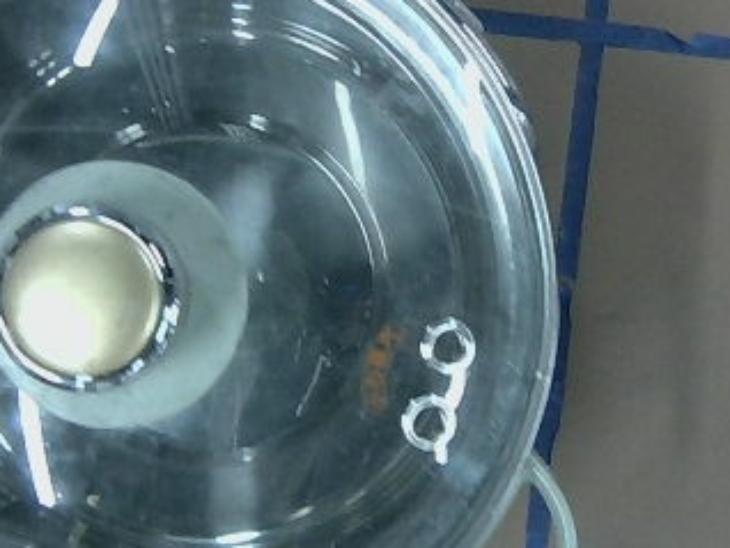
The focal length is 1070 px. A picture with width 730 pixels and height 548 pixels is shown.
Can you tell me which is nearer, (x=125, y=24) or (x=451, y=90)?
(x=451, y=90)

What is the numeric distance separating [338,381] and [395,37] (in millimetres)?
125

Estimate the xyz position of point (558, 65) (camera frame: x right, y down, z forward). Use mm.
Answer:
(81, -88, 443)

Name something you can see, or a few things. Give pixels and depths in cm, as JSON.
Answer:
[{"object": "lid", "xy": [345, 184], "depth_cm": 37.9}]

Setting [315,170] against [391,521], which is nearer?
[391,521]

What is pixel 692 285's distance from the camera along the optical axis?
440 mm

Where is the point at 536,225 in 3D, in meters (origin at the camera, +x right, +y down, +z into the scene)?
(0.051, -0.015, 0.318)

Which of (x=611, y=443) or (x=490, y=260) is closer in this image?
(x=490, y=260)

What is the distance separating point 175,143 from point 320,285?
7.3cm

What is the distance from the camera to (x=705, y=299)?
1.442 feet

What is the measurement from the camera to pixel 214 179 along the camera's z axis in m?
0.392

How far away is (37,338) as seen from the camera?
0.843 ft

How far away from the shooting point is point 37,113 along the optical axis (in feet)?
1.215

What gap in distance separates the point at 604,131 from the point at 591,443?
0.431 ft

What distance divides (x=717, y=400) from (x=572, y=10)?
0.574ft

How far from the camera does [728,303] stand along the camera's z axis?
439 millimetres

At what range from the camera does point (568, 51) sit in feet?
1.452

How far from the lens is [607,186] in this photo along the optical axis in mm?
442
